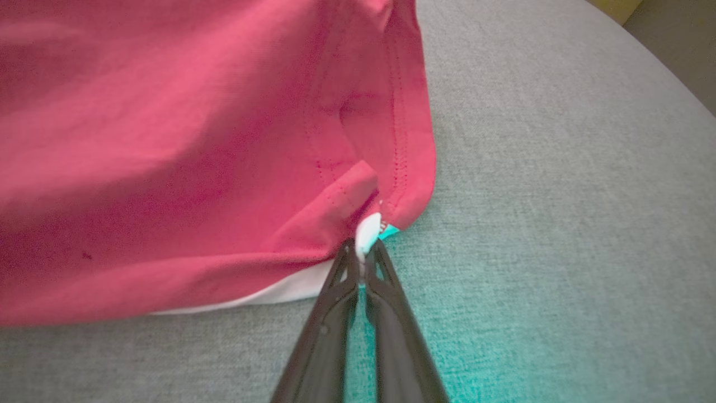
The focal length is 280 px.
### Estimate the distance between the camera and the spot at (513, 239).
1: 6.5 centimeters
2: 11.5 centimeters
2

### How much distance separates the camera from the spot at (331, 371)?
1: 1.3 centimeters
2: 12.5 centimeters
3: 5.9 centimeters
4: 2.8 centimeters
3

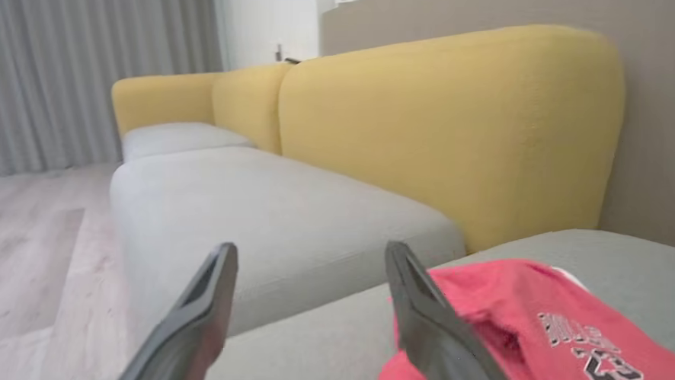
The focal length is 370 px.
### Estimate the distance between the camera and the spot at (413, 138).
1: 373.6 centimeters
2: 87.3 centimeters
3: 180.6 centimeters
2

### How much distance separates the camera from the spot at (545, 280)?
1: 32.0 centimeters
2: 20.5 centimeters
1

